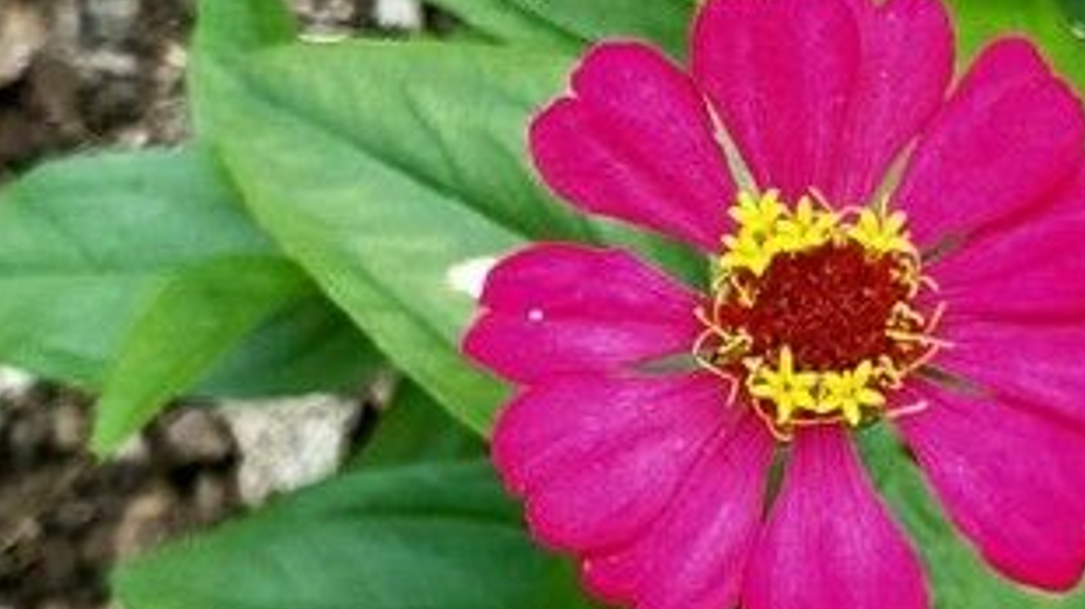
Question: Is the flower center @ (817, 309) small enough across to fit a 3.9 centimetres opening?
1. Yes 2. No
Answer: 1.

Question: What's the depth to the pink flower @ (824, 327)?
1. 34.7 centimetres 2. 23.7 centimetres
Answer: 1.

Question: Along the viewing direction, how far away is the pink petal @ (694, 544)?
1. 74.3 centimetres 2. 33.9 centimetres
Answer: 2.

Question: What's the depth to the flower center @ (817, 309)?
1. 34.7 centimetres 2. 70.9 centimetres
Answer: 1.

